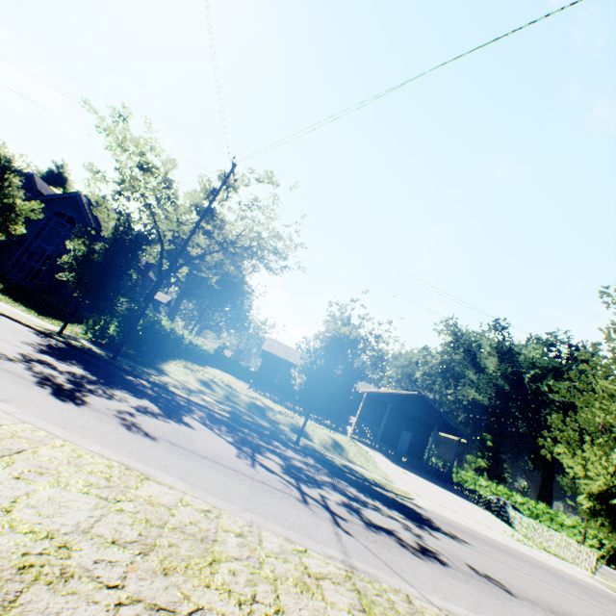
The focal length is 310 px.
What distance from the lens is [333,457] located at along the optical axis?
1596cm

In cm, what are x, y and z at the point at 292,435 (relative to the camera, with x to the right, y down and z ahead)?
(-88, 704, 1700)

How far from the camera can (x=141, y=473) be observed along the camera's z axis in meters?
4.71

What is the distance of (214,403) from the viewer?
15.2 meters

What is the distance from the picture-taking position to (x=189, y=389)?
16.3m

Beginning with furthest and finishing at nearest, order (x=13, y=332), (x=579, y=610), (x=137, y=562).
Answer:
(x=13, y=332) > (x=579, y=610) > (x=137, y=562)

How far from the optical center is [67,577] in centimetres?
244

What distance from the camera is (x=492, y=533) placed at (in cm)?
1553

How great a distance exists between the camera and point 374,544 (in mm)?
6410

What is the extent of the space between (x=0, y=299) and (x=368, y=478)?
21.4 meters

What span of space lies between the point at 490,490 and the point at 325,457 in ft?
150

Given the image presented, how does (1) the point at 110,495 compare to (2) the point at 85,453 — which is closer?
(1) the point at 110,495

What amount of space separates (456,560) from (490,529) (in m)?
12.1

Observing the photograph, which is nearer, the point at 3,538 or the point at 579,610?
the point at 3,538

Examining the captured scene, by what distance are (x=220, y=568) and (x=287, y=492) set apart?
4.10 meters

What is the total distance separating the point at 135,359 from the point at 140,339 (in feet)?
9.51

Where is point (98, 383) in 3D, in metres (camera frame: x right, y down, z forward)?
(-6.14, 2.22, 9.04)

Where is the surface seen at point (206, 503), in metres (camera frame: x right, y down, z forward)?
(-1.55, 2.99, 4.70)

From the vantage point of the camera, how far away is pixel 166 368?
19.9 m

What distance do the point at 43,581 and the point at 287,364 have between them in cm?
3094

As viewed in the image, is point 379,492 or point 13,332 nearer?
point 13,332

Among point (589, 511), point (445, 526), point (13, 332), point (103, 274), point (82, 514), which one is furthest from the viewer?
point (103, 274)

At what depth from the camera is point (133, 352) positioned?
1984 centimetres
